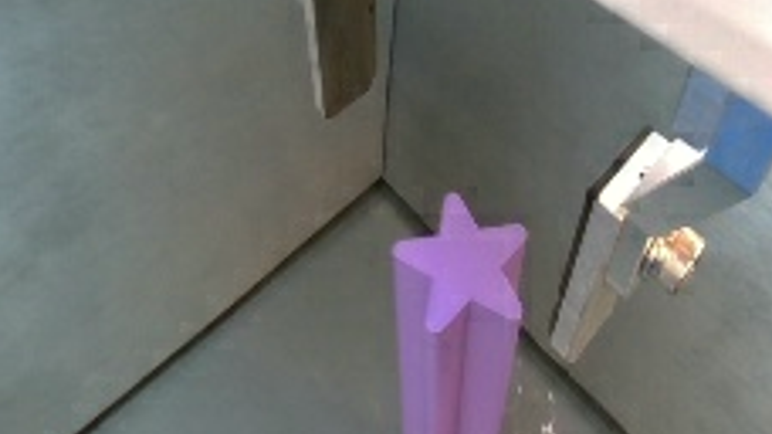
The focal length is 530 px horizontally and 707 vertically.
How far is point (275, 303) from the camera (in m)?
0.348
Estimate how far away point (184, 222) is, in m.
0.323
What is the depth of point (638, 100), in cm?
29.3
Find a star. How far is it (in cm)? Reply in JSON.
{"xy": [465, 262], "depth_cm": 16.6}
